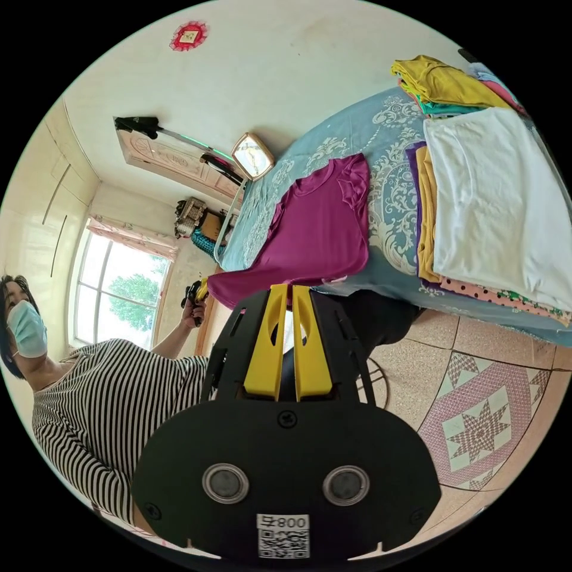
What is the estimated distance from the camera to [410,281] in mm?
317

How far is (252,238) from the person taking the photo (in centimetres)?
104.6

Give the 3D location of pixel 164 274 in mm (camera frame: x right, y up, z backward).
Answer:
(-2731, 359, -3078)

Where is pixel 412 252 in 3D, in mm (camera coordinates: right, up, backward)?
(259, 79, -290)

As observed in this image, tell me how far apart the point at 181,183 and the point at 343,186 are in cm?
270.9

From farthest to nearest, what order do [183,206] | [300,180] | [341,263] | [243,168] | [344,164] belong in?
[183,206] > [243,168] > [300,180] > [344,164] > [341,263]

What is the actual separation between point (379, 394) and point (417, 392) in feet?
0.707

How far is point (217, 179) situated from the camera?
189.7cm

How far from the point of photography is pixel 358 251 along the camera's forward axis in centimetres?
40.1

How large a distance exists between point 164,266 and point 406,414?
432.6 centimetres

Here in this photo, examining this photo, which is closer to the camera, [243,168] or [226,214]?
[243,168]

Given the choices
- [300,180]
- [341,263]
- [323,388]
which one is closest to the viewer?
[323,388]

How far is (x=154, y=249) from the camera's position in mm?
2730

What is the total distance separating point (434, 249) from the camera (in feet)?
0.730

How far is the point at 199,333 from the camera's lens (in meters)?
3.629

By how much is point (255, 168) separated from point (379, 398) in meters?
2.028

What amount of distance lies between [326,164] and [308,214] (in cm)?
29.8

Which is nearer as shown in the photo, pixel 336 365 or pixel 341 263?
pixel 336 365

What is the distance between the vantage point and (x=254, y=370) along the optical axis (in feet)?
0.213

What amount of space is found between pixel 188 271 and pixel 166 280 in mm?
538

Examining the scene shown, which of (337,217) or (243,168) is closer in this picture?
(337,217)

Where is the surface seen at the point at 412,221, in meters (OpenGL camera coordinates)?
(0.284, 0.159, -0.301)

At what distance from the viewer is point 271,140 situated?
106.8cm
